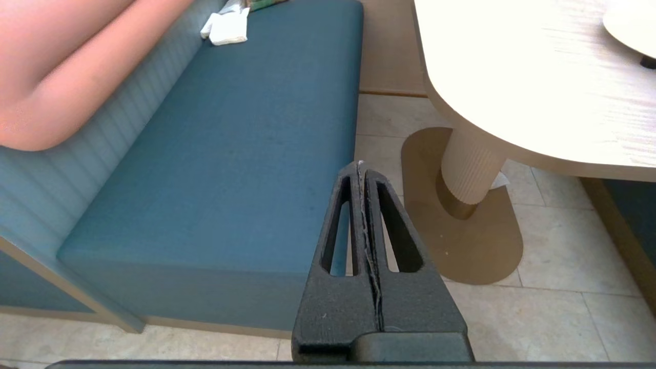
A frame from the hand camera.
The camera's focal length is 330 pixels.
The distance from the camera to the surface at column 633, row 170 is 0.33m.
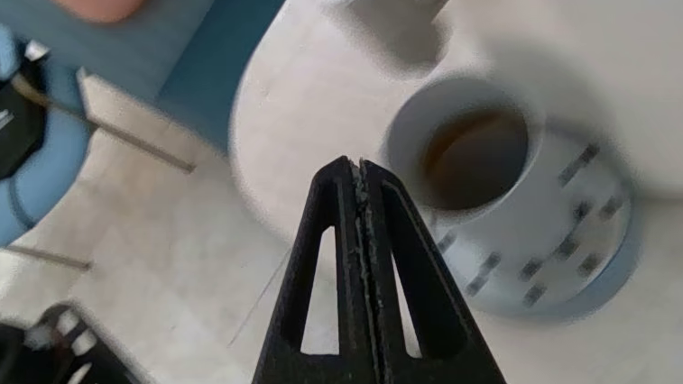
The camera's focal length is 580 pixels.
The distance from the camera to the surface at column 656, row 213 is 0.36m.
